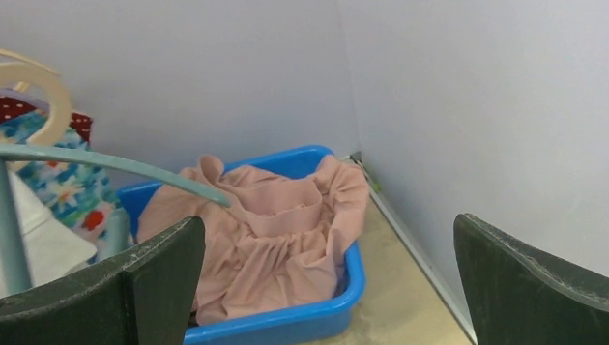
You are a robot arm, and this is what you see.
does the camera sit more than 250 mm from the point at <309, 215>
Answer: yes
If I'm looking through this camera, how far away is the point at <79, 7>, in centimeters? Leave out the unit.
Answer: 56.8
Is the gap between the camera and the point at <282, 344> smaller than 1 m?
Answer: yes
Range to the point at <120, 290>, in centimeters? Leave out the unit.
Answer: 9.3
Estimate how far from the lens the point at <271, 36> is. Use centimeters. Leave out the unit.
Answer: 67.2
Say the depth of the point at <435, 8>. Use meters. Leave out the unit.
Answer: 0.432
